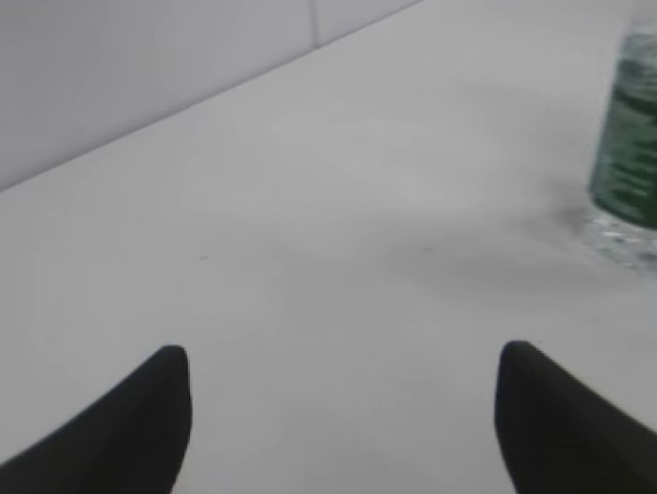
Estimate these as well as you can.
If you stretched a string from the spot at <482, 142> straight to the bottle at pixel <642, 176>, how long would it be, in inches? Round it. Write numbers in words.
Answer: Five inches
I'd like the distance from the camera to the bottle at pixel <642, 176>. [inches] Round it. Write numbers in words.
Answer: Nine inches
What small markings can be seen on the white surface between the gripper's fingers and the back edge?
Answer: There are a couple of small dark marks or specks on it.
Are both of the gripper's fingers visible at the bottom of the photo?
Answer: Yes, both are visible.
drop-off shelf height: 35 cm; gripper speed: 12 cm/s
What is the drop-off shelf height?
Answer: The drop-off shelf height is 35 cm.
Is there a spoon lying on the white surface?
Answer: No, there is no spoon on the surface.
